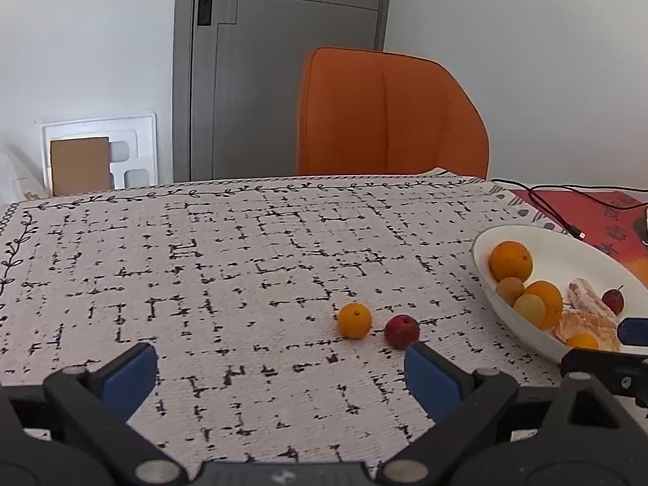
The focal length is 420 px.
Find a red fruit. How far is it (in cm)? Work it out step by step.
Location: (402, 331)
Edges: (386, 341), (416, 321)
Span in the image = sqrt((416 - 386)**2 + (341 - 321)**2) = 36 px
True span ~ 2.5 cm
Distance = focal length * true span / span in the image = 420 * 2.5 / 36 = 29.2 cm
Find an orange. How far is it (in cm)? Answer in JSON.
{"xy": [509, 259], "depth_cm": 33.4}
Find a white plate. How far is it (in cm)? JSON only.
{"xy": [563, 259], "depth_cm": 37.1}
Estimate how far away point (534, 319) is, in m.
0.268
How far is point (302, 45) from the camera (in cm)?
158.5
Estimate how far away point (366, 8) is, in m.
1.578
